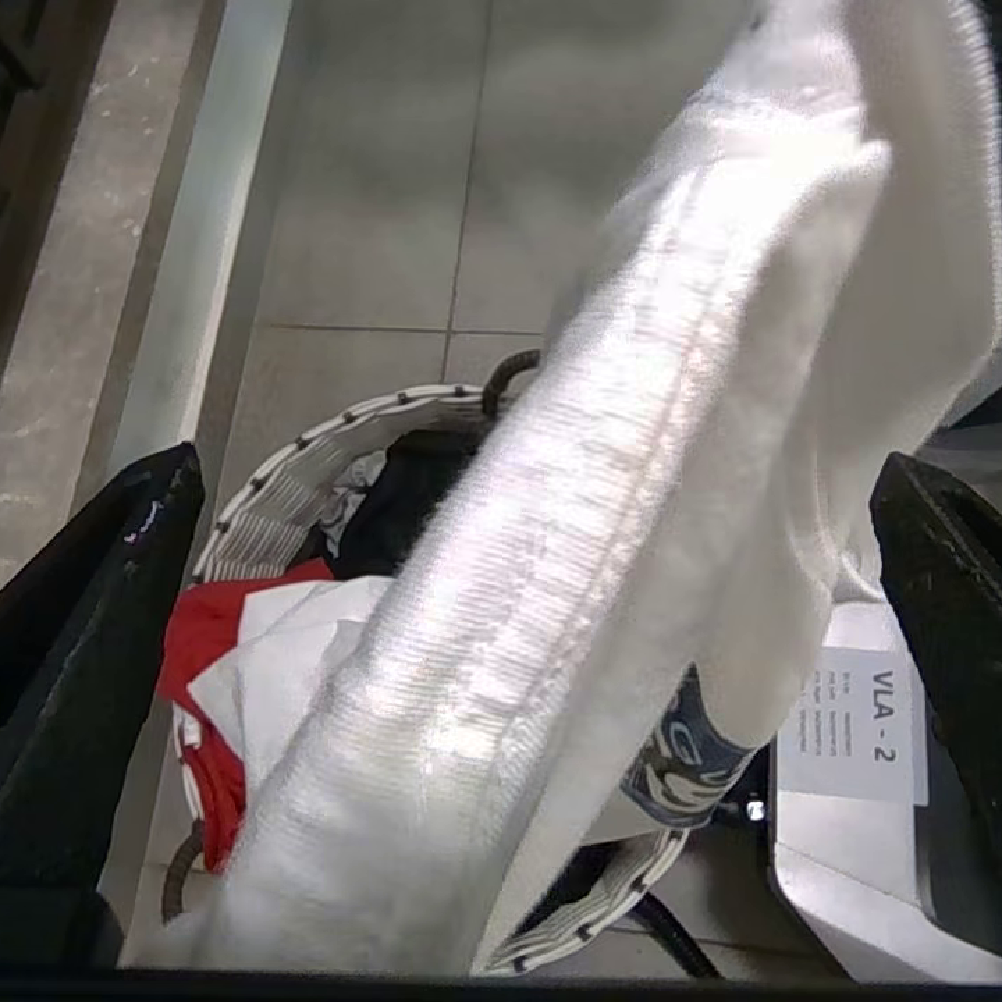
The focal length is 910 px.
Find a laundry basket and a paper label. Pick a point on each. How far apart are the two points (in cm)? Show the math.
Laundry basket: at (263, 526), depth ≈ 65.1 cm
Paper label: at (851, 753), depth ≈ 59.9 cm
Offset across the image ≈ 42.8 cm
Depth offset = 65.1 - 59.9 = 5.2 cm
Straight-line distance = √(offset across the image² + depth offset²) = √(42.8² + 5.2²) = 43.1 cm
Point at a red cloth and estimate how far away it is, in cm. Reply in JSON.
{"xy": [201, 635], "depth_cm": 55.0}
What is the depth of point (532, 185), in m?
1.072
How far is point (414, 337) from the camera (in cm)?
102.9
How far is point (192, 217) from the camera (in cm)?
92.7
